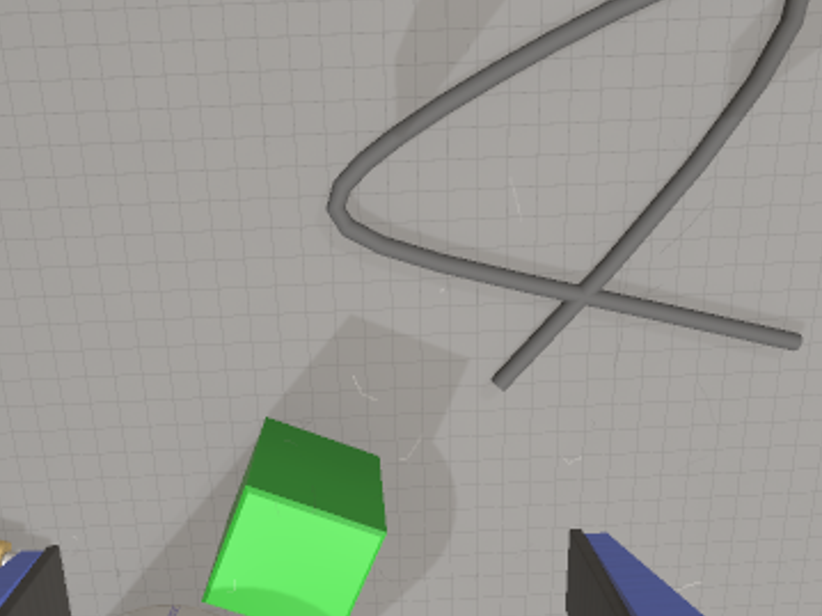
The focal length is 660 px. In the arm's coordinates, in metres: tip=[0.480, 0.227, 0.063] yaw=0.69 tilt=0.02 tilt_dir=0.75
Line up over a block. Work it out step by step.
Block: pixel (301, 532)
Where the gripper would land: (331, 365)
Offset right in the image ≈ -0.008 m
Offset up in the image ≈ -0.031 m
Image right, in the arm's axes = (cos(yaw), sin(yaw)) = (cos(0.69), sin(0.69)) = (0.771, 0.637)
Image up, in the arm's axes = (-sin(yaw), cos(yaw)) = (-0.637, 0.771)
Move = offset right · image right + offset up · image up = -0.008 · (0.771, 0.637) + (-0.031) · (-0.637, 0.771) = (0.014, -0.029) m
Target = tip + move = (0.480, 0.227) + (0.014, -0.029) = (0.494, 0.198) m
Distance to move = √(0.014² + (-0.029)²) = 0.032 m
Already lined up (within 0.02 m)? 0.032 ≥ 0.02, so no
